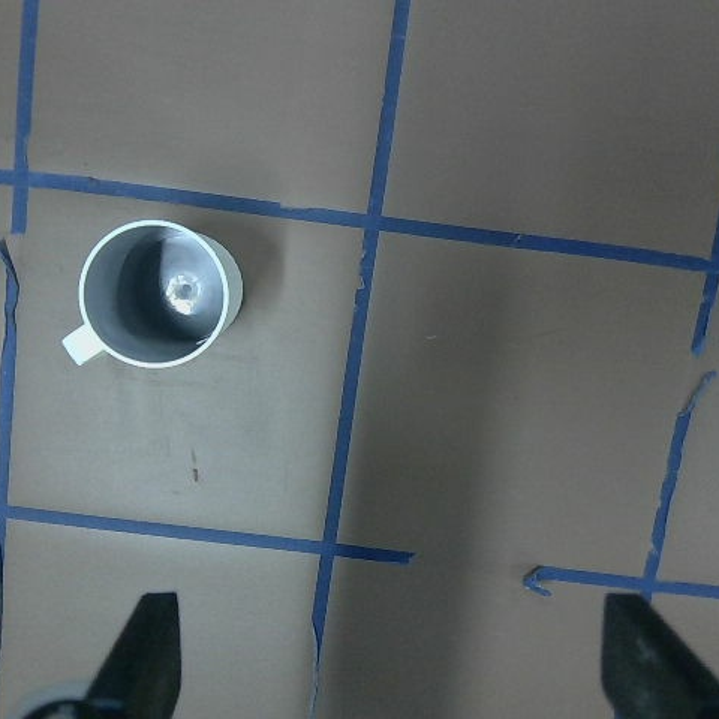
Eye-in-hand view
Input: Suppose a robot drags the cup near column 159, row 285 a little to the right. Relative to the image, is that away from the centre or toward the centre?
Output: toward the centre
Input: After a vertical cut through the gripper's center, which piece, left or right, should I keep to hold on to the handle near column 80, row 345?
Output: left
